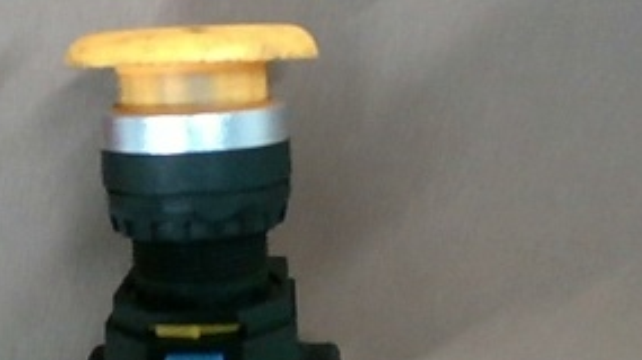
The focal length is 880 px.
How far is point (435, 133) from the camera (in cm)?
16.6
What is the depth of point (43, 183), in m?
0.166
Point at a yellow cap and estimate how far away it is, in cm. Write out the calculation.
Location: (199, 68)
Edges: (191, 28), (194, 109)
Size in the image = √((194 - 191)² + (109 - 28)²) = 81 px
Real size ≈ 1.1 cm
Depth = focal length × real size / size in the image = 880 × 1.1 / 81 = 12.0 cm
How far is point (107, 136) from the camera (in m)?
0.123
